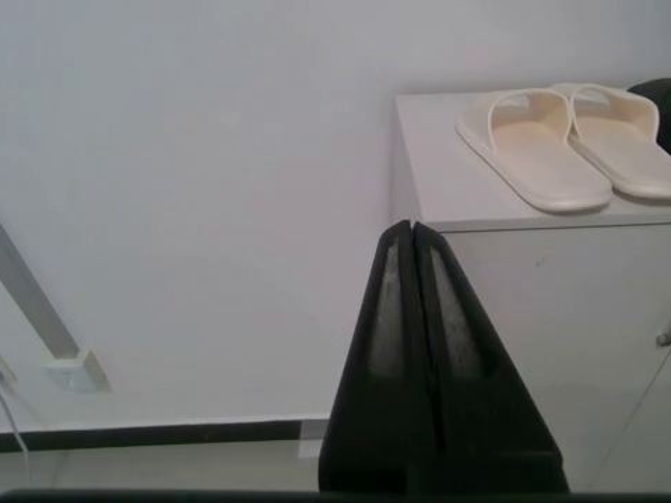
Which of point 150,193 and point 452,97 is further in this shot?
point 150,193

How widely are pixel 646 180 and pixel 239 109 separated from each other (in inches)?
14.07

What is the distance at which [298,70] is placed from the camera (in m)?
0.435

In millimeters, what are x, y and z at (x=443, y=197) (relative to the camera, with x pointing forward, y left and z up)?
(273, -66, 33)

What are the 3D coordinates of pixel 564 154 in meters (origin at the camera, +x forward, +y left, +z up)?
(0.289, -0.151, 0.065)

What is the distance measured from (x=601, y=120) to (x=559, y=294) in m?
0.143

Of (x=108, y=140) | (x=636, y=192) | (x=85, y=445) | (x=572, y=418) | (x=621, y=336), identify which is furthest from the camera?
(x=85, y=445)

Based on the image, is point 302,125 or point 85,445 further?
point 85,445

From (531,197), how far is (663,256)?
0.104 metres

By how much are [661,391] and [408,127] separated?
1.044 feet

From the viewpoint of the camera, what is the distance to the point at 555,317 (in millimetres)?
307

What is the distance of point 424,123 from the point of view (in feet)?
1.218

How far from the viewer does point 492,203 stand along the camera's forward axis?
26.6 centimetres

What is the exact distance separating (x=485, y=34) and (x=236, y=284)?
39.7cm

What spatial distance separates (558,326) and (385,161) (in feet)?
0.825

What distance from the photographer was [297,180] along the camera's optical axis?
0.500 metres

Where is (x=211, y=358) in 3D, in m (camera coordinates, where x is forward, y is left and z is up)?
(0.664, 0.176, -0.153)

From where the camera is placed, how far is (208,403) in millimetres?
727

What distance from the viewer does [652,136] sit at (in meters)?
0.307

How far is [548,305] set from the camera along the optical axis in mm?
298

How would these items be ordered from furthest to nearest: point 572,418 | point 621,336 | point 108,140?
1. point 108,140
2. point 572,418
3. point 621,336

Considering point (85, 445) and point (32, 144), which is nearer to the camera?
point (32, 144)

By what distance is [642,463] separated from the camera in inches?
17.83
